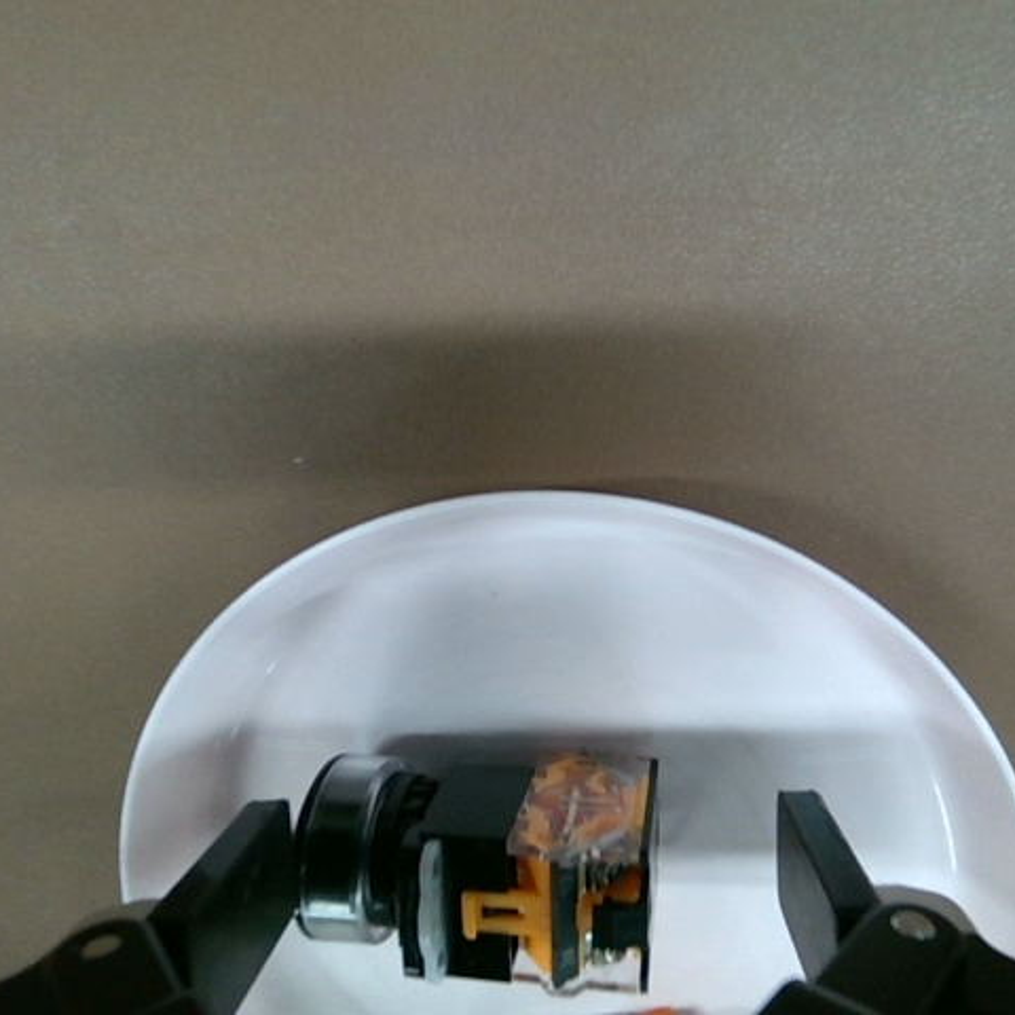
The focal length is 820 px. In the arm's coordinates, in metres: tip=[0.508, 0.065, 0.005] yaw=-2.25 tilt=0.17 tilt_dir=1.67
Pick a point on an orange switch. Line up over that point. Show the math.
Orange switch: at (523, 868)
Spot straight below the gripper: (536, 808)
Gap right in the image ≈ 0.001 m
Gap up in the image ≈ 0.002 m
Image right, in the arm's axes = (cos(yaw), sin(yaw)) = (cos(-2.25), sin(-2.25)) = (-0.628, -0.778)
Image up, in the arm's axes = (-sin(yaw), cos(yaw)) = (0.778, -0.628)
Move = gap right · image right + gap up · image up = 0.001 · (-0.628, -0.778) + 0.002 · (0.778, -0.628) = (0.001, -0.002) m
Target = tip + move = (0.508, 0.065) + (0.001, -0.002) = (0.509, 0.063) m
Length of the move = √(0.001² + (-0.002)²) = 0.002 m
Lined up already (within 0.02 m)? 0.002 < 0.02, so yes
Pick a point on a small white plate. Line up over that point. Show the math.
Small white plate: at (544, 616)
Spot straight below the gripper: (536, 808)
Gap right in the image ≈ 0.001 m
Gap up in the image ≈ 0.038 m
Image right, in the arm's axes = (cos(yaw), sin(yaw)) = (cos(-2.25), sin(-2.25)) = (-0.628, -0.778)
Image up, in the arm's axes = (-sin(yaw), cos(yaw)) = (0.778, -0.628)
Move = gap right · image right + gap up · image up = 0.001 · (-0.628, -0.778) + 0.038 · (0.778, -0.628) = (0.029, -0.025) m
Target = tip + move = (0.508, 0.065) + (0.029, -0.025) = (0.537, 0.040) m
Length of the move = √(0.029² + (-0.025)²) = 0.038 m
Lined up already (within 0.02 m)? 0.038 ≥ 0.02, so no
